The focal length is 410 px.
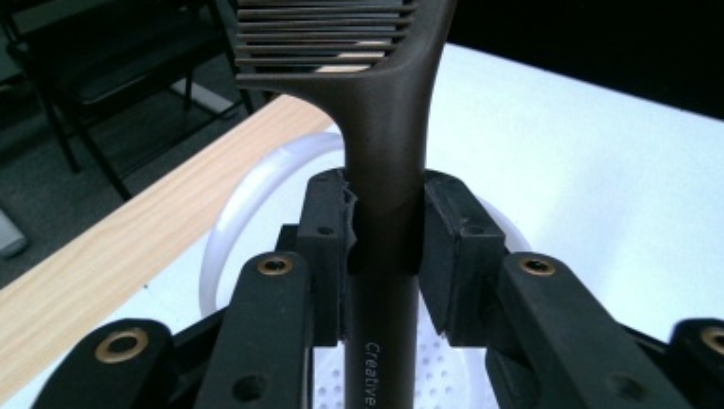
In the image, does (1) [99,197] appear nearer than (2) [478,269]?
No

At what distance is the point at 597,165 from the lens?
33.1 cm

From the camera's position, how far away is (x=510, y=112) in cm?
37.8

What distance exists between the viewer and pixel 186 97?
147.5 cm

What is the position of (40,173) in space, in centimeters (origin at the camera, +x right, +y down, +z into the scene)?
(-103.7, -10.1, 129.8)

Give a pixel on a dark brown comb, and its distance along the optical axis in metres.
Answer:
(383, 148), 0.094 metres

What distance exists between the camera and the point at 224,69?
5.484 ft

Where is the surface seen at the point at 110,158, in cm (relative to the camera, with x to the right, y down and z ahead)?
(-81.9, -15.2, 131.9)

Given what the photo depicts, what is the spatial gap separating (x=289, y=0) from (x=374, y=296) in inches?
2.85

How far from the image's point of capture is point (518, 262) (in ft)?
0.25

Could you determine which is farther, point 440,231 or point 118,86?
point 118,86

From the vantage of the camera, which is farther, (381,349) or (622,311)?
(622,311)

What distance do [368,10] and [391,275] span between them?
62 millimetres

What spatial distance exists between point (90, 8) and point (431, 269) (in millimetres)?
1325

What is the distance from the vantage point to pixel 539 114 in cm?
37.5

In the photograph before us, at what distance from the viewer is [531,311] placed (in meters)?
0.06

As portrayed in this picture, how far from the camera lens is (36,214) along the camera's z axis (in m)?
1.18

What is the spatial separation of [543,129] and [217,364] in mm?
366
